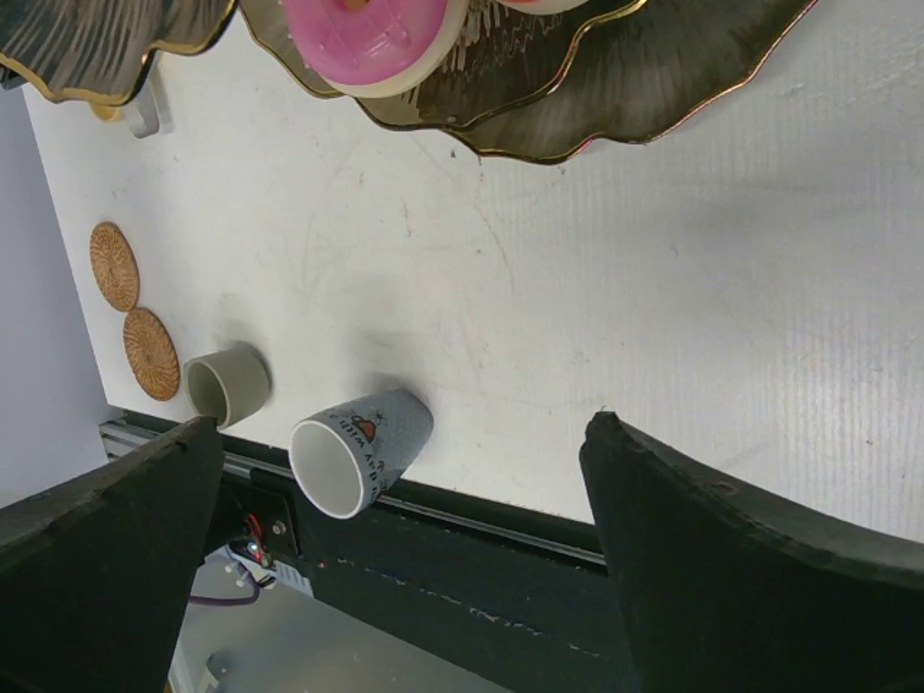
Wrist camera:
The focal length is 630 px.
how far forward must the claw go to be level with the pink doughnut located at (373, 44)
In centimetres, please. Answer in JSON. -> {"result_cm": 12.7}
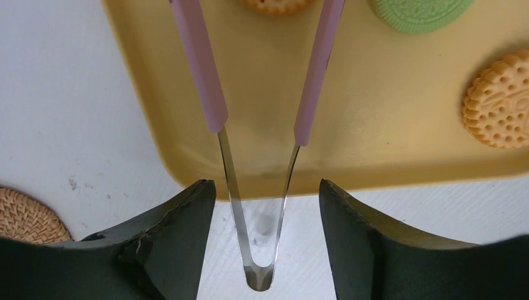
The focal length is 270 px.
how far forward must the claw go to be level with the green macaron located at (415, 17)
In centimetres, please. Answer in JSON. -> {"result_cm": 4.1}
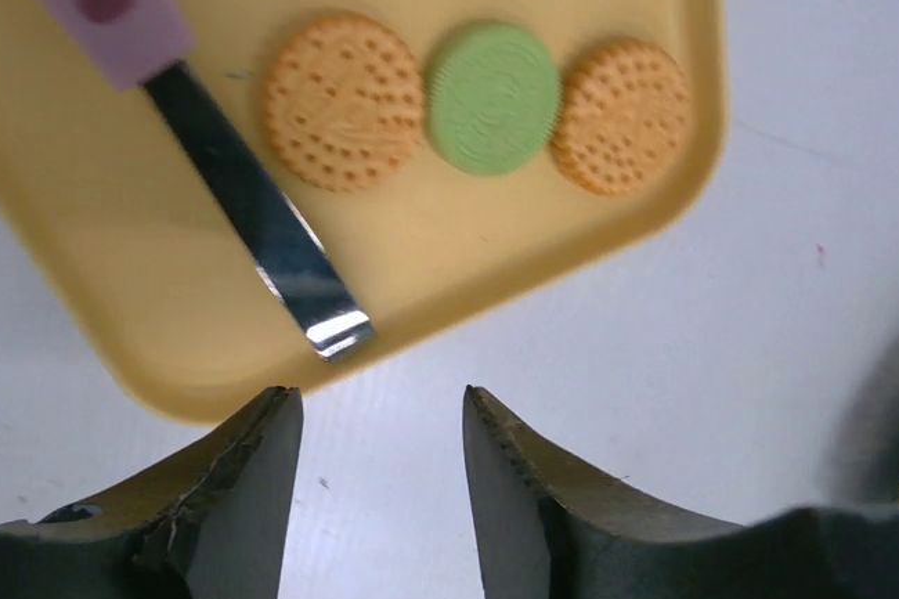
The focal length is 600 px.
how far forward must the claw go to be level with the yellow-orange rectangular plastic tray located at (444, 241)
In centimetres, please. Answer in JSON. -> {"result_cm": 7.6}
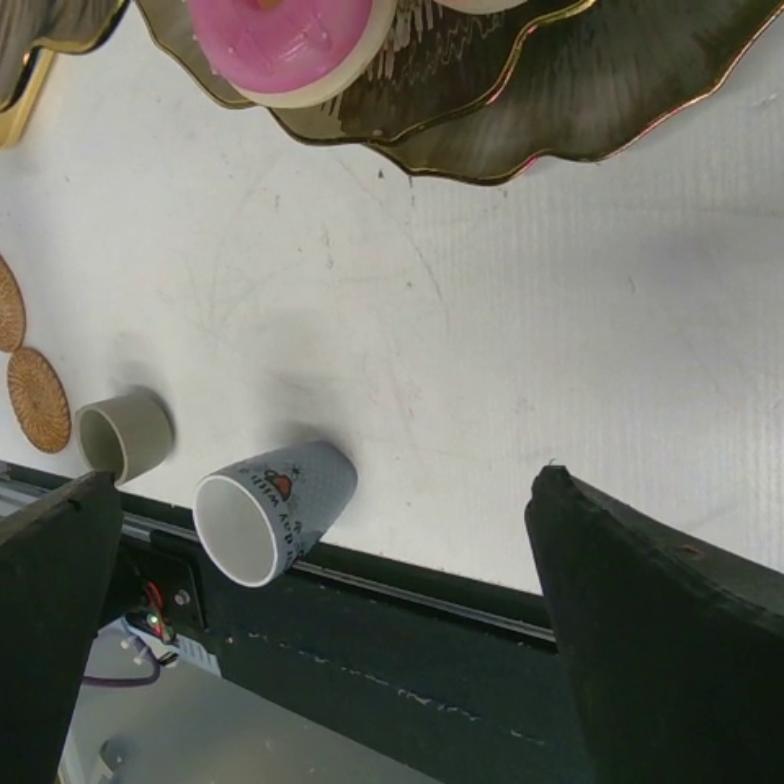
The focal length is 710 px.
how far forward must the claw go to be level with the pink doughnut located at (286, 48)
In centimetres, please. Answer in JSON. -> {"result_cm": 12.8}
